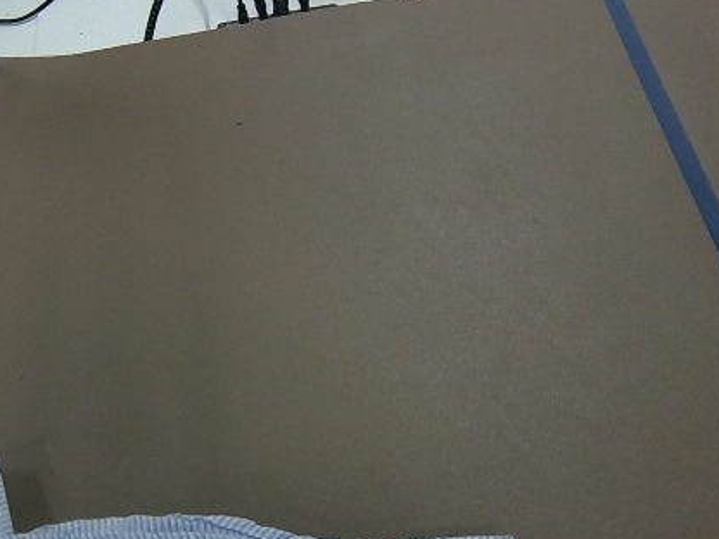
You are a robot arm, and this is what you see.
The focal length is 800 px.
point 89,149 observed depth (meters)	0.428
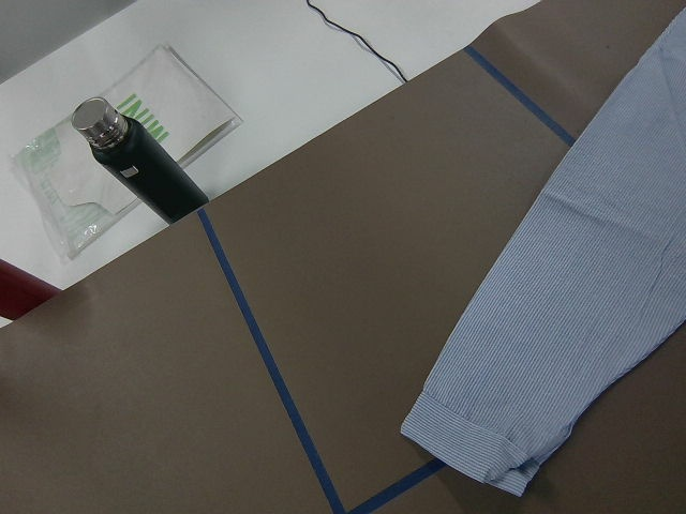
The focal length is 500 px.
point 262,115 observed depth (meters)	0.831
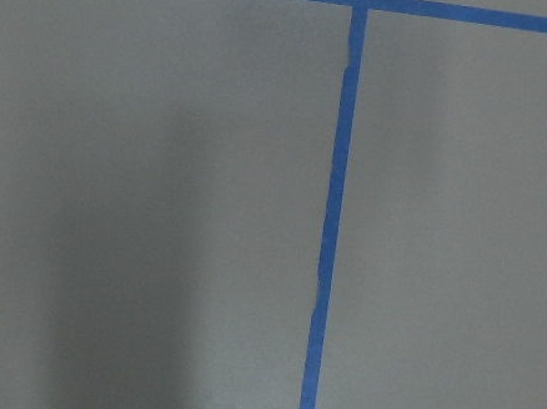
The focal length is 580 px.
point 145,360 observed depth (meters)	0.369
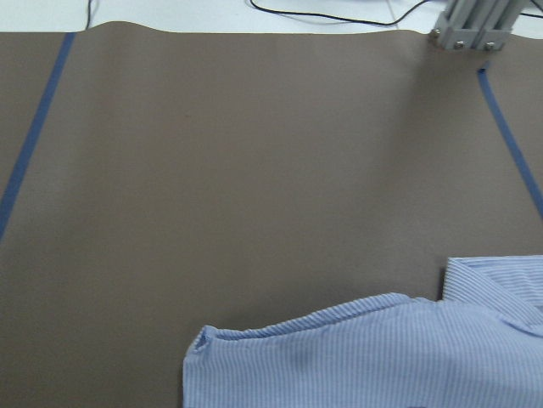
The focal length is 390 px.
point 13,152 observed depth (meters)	0.302
